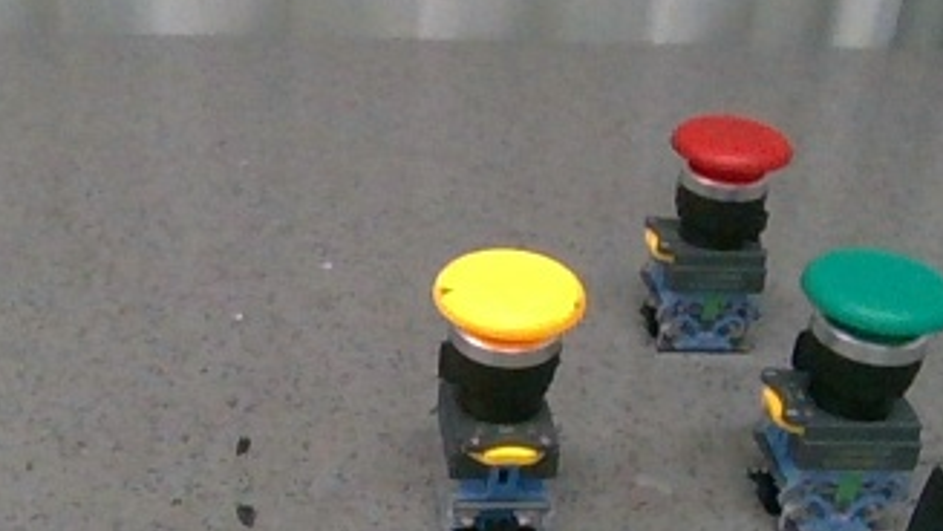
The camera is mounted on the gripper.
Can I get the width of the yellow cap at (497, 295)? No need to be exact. 4 cm
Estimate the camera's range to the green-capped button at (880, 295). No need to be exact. 29 cm
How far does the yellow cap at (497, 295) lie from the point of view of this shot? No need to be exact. 29 cm
